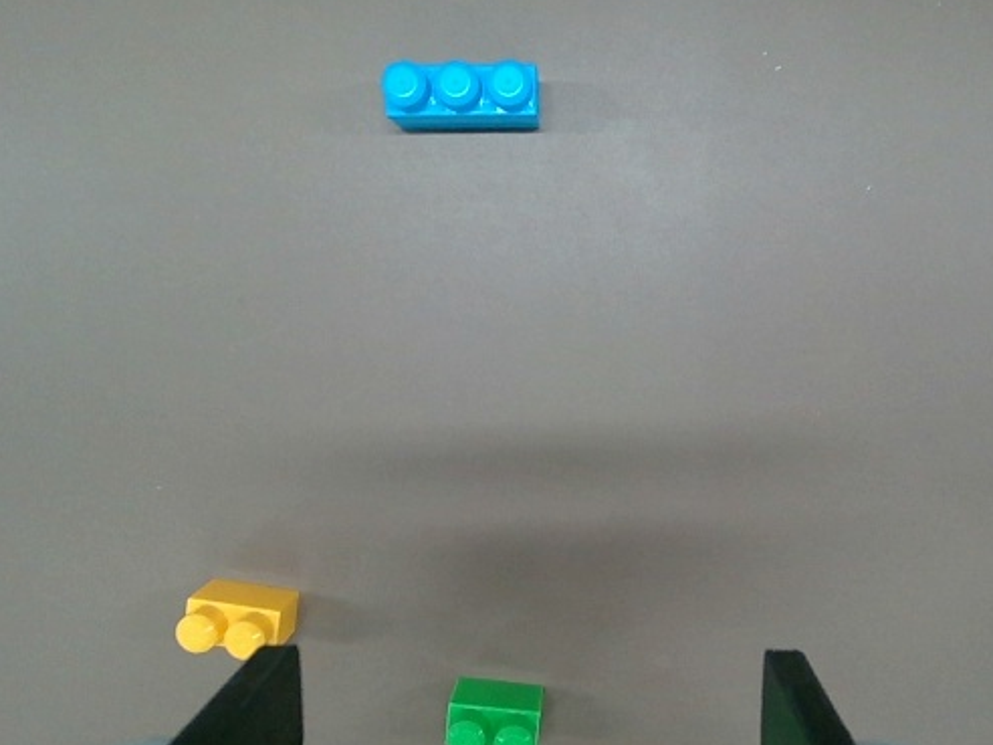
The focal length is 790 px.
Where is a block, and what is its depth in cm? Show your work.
Position in the image: (243, 616)
Edges: (186, 613), (296, 628)
Span in the image = √((296 - 186)² + (628 - 613)²) = 111 px
True span ≈ 7.1 cm
Depth = focal length · true span / span in the image = 790 · 7.1 / 111 = 50.5 cm
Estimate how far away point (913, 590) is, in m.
0.562
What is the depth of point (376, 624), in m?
0.562
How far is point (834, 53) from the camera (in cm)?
52.0
